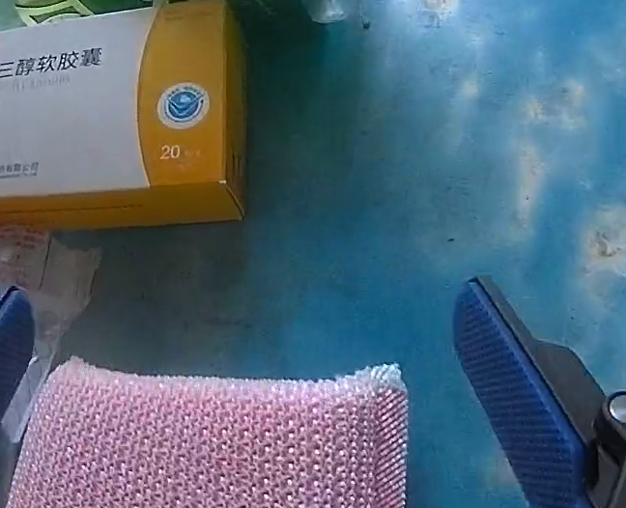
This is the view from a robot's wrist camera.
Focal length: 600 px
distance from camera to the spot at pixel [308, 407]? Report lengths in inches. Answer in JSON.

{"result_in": 5.3}

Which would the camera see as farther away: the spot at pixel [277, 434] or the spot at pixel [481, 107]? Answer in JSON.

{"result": "spot at pixel [481, 107]"}

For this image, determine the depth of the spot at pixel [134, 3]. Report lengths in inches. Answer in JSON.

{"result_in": 7.8}

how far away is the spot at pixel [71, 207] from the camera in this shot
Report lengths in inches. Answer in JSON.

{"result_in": 7.1}

